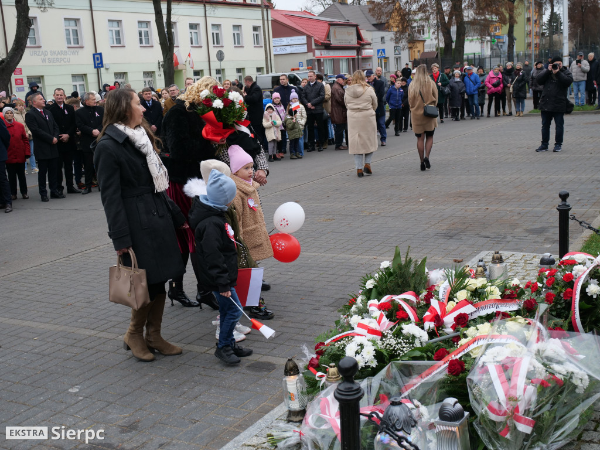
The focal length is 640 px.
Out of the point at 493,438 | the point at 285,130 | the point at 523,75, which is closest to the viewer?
the point at 493,438

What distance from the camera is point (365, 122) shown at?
512 inches

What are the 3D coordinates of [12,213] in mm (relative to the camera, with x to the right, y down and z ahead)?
(-5360, -213, 12016)

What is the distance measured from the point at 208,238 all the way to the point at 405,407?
6.56ft

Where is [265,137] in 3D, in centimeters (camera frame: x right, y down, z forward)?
(-100, -250, 1850)

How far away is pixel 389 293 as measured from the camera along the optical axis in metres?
4.54

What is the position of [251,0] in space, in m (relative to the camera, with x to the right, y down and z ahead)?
(-3.74, -17.11, 49.19)

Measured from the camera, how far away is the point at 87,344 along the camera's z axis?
529 cm

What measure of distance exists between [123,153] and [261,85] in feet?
82.6

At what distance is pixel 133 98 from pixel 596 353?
346cm

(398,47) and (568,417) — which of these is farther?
(398,47)

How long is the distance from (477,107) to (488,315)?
22.2 m

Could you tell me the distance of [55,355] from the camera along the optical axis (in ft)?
16.8

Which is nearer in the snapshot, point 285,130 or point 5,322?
point 5,322

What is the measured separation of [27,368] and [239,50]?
45.3 metres

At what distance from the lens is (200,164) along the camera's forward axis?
5.69m

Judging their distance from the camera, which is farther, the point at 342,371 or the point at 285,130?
the point at 285,130

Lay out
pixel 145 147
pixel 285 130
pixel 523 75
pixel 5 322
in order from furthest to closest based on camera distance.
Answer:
pixel 523 75, pixel 285 130, pixel 5 322, pixel 145 147

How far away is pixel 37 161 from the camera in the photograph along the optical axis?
43.3 feet

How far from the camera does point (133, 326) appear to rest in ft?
16.1

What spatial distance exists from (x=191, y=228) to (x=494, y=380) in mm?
2516

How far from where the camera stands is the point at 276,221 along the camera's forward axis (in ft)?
19.6

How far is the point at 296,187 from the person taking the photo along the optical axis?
12570 mm
